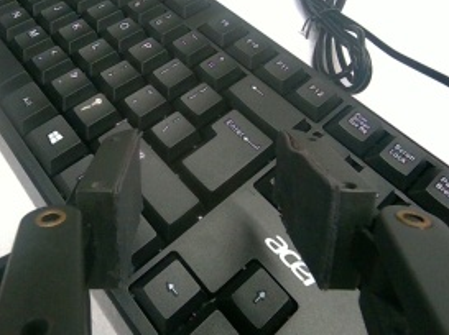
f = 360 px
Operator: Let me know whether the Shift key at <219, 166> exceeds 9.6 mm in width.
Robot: yes
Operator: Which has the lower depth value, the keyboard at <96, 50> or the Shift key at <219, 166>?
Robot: Shift key
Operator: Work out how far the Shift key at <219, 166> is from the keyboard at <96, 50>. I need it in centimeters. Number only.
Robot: 8
